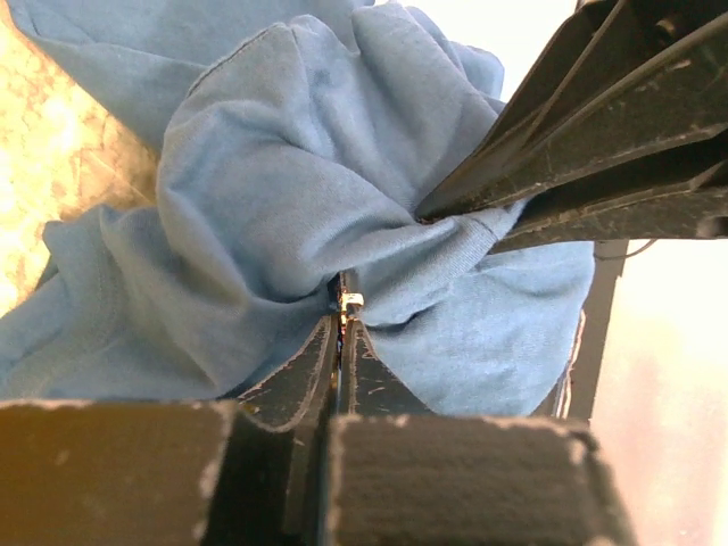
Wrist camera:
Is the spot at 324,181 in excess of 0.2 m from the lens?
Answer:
No.
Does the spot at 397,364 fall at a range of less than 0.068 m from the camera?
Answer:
No.
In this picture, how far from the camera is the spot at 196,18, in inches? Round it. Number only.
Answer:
9
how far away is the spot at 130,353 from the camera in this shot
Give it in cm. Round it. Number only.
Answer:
16
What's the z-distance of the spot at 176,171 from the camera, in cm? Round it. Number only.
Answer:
14
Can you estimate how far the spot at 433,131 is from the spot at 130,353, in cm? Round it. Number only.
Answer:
13
